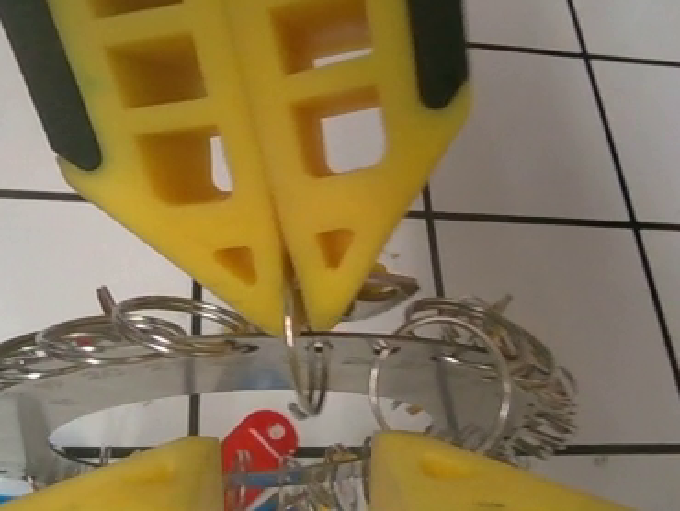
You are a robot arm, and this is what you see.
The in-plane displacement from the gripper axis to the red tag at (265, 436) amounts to 9 mm left and 116 mm down.
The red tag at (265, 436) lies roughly 172 mm from the fingertips.
